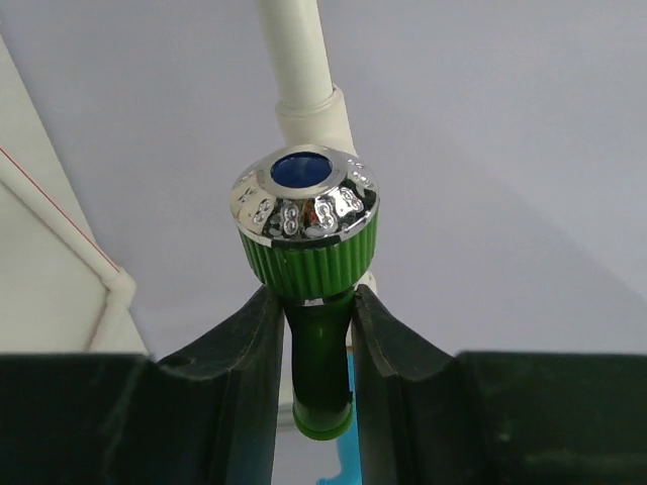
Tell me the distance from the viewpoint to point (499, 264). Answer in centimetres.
about 56.3 centimetres
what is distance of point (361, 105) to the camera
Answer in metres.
about 0.489 metres
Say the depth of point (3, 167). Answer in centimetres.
about 43.3 centimetres
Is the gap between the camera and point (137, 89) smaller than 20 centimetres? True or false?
false
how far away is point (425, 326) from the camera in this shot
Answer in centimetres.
about 61.1 centimetres
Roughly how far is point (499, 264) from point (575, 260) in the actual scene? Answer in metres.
about 0.105 metres
